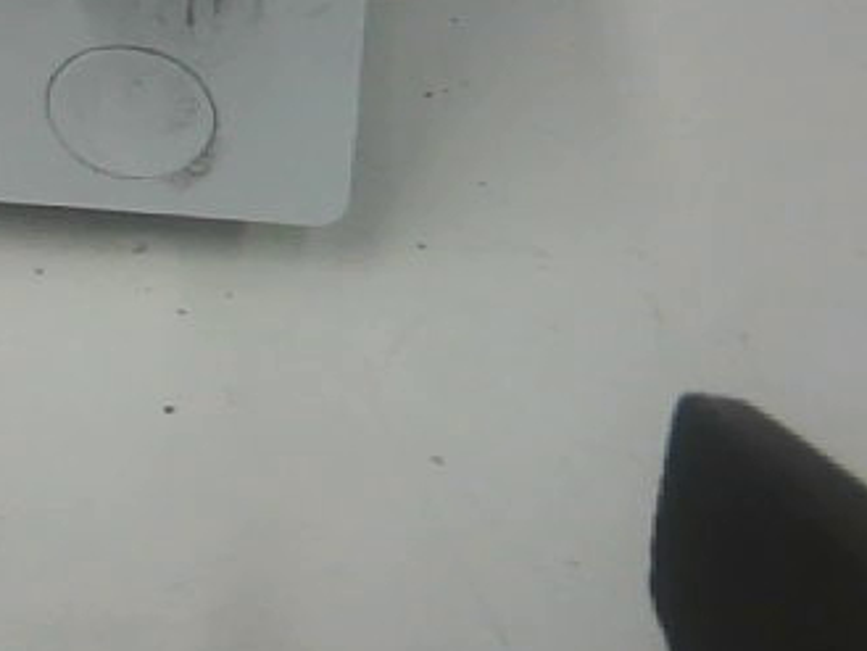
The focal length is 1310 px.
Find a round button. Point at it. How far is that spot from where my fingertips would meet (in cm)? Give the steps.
Where the fingertips would meet: at (281, 494), depth: about 12.0 cm
Round button: at (130, 112), depth: about 27.4 cm
Ahead = object depth - fingertip depth = 27.4 - 12.0 = 15.4 cm
Right of the fingertips: about -3.1 cm
Down from the fingertips: about -4.0 cm
Distance = sqrt(ahead^2 + right^2 + down^2) = sqrt(15.4^2 + (-3.1)^2 + (-4.0)^2) = 16.2 cm
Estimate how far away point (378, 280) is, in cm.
30.4
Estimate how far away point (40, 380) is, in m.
0.279
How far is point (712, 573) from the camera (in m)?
0.109
